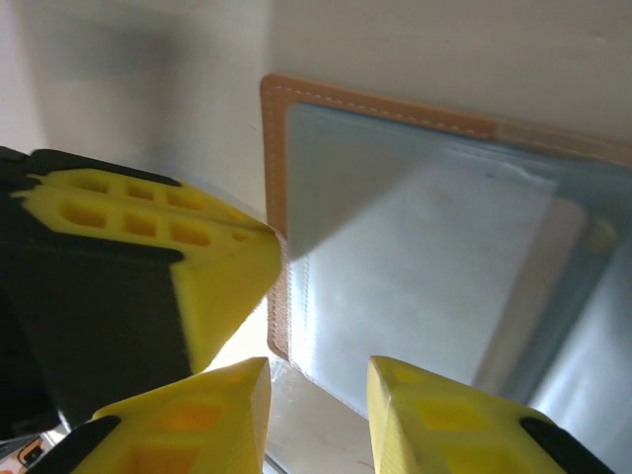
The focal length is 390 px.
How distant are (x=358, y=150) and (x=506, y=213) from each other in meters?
0.036

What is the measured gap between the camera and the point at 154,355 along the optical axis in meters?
0.092

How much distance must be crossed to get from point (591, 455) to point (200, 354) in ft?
0.262

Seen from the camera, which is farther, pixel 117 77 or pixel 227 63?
pixel 117 77

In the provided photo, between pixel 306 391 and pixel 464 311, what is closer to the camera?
pixel 464 311

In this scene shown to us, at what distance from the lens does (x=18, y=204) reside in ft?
0.270

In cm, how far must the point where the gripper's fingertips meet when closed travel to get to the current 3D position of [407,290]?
3.1

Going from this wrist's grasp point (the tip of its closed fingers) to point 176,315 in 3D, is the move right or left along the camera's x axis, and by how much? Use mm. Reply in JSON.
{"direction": "left", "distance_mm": 33}

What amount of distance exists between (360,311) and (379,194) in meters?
0.040

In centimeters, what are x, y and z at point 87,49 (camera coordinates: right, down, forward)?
(-9.3, -7.7, 15.8)

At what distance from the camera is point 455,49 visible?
0.238 ft

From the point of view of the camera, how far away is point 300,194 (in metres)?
0.114

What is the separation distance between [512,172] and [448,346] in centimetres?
4.9

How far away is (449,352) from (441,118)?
0.059 meters

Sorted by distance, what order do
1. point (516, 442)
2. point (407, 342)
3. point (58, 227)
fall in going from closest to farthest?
1. point (516, 442)
2. point (58, 227)
3. point (407, 342)

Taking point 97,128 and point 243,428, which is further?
point 97,128

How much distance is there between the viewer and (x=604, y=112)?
0.206 feet

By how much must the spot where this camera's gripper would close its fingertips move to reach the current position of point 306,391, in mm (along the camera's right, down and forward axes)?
(-5, 33, 72)

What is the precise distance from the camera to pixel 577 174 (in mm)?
67

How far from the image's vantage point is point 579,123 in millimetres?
66

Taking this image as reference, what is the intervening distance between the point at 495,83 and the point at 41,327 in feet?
0.333

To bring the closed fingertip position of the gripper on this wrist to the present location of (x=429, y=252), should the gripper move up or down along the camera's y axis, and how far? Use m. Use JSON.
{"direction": "up", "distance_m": 0.030}

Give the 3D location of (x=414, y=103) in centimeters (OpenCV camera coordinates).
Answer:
(2.1, -2.8, 8.2)

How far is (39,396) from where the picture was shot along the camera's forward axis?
99 mm

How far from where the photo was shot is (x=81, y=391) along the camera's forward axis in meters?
0.091

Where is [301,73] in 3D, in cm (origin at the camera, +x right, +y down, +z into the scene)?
(-0.3, -4.1, 9.7)

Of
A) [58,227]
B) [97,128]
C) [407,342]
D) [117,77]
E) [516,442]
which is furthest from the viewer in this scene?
[97,128]
